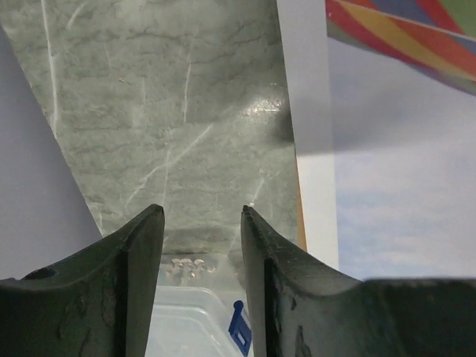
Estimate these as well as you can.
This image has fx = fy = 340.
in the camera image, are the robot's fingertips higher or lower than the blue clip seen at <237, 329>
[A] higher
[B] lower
[A]
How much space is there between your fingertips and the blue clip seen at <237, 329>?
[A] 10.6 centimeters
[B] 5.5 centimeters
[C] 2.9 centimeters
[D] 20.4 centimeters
[A]
